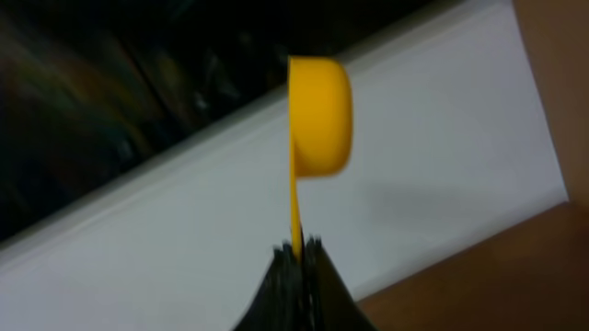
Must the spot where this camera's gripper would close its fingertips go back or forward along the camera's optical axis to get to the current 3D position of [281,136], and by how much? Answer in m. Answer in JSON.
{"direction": "forward", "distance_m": 0.357}

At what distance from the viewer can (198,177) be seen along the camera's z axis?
46.0 centimetres

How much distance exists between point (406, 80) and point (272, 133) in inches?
8.48

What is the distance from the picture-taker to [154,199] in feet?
1.523

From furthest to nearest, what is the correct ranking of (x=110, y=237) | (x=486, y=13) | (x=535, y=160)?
(x=535, y=160)
(x=110, y=237)
(x=486, y=13)

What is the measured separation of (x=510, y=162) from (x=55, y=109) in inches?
65.29

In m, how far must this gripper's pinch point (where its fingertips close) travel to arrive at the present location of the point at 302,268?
0.013

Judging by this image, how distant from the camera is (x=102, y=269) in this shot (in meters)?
0.492

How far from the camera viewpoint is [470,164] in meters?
0.501

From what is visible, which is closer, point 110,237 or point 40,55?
point 110,237

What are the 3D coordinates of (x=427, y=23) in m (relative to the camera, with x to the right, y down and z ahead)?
(0.199, -0.206, 0.434)

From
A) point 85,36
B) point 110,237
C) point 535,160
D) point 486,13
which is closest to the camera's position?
point 486,13

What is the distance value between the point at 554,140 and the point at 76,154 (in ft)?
5.485

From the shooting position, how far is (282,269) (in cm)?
8.2

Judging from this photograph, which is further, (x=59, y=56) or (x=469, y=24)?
(x=59, y=56)

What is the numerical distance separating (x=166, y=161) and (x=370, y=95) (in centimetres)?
32.4

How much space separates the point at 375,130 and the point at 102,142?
4.390ft

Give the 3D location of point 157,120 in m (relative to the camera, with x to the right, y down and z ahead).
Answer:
(-0.601, -0.193, 1.338)

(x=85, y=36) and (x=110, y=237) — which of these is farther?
(x=85, y=36)

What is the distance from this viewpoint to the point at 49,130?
4.383 feet

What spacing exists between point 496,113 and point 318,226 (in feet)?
1.122

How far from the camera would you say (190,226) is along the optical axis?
0.483m

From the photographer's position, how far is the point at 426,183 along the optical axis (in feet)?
1.650

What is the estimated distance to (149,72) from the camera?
1278 millimetres

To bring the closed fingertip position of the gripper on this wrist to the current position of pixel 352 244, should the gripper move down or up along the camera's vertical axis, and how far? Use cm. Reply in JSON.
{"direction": "down", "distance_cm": 10.6}

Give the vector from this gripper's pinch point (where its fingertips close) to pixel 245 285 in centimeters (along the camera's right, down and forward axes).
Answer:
(-8.2, 18.1, 43.2)

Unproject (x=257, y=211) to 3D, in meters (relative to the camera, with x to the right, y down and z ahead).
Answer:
(-0.056, 0.077, 0.486)
